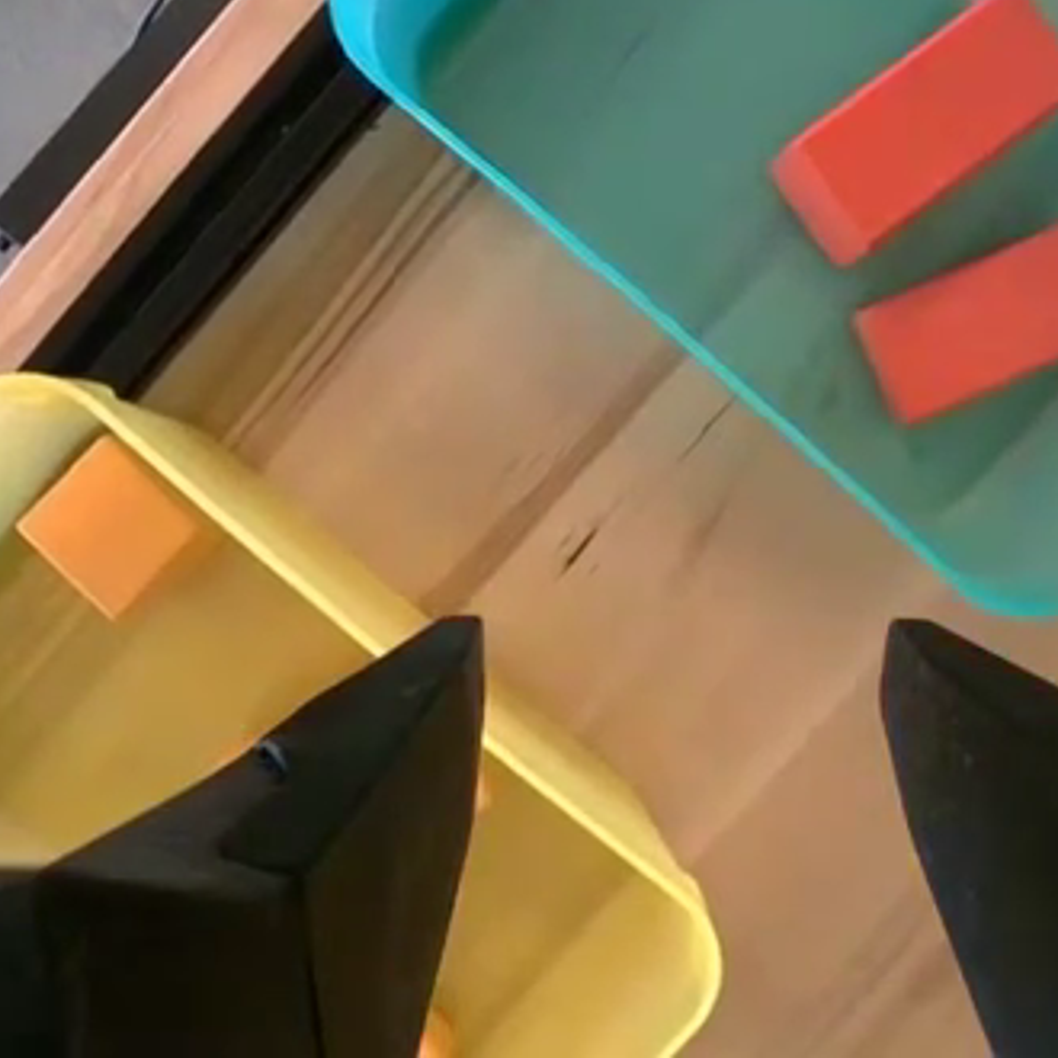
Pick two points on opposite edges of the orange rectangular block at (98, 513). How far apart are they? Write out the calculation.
Real span ≈ 3.1 cm
Edge pixels: (61, 476), (161, 576)
Span in pixels = √((161 − 61)² + (576 − 476)²) = 141 px
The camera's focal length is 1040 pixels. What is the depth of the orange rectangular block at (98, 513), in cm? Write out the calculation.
Distance = focal length × real span ÷ span in pixels = 1040 × 3.1 ÷ 141 = 22.9 cm
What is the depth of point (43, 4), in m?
1.055
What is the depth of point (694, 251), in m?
0.255
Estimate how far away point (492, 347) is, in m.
0.257
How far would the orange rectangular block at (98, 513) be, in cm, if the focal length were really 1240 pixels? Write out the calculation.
Distance = focal length × real span ÷ span in pixels = 1240 × 3.1 ÷ 141 = 27.3 cm
